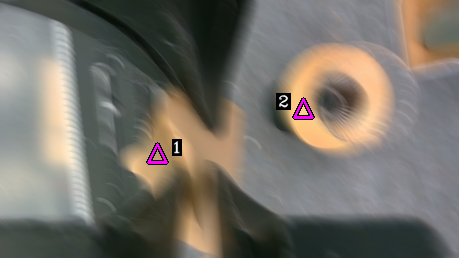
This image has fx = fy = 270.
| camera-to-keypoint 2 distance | 12 inches. |
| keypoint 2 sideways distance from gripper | Right by 5 inches. |
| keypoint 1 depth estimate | 5 inches. |
